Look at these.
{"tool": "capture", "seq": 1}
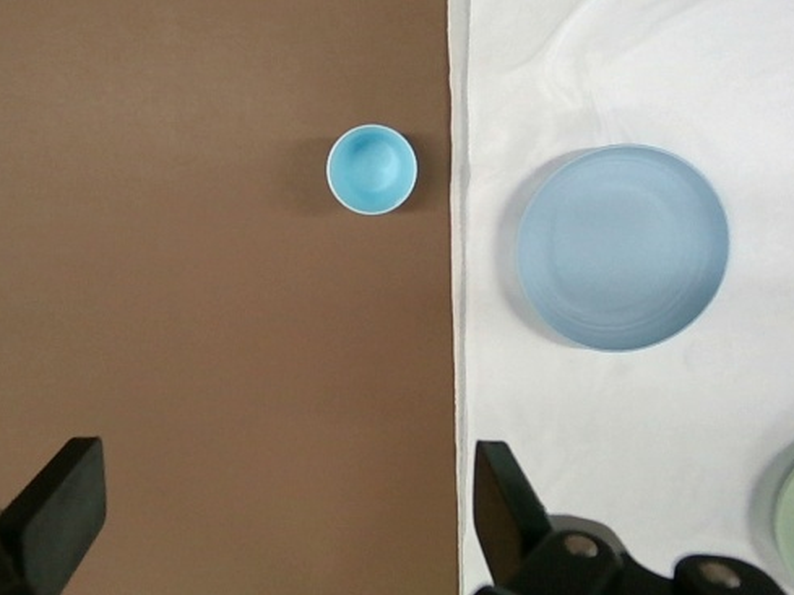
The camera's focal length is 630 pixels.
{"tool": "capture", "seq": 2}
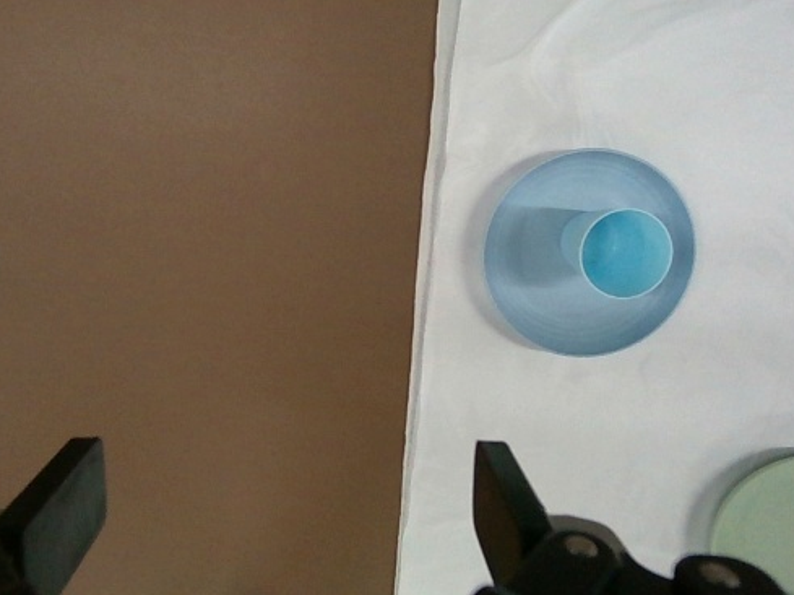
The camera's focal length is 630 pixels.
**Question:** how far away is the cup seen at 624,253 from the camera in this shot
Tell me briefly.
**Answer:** It's roughly 0.565 meters from the lens.

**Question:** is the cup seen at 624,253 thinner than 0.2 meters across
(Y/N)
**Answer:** Y

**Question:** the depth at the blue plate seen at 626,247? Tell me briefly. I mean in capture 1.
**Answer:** About 0.604 meters from the camera.

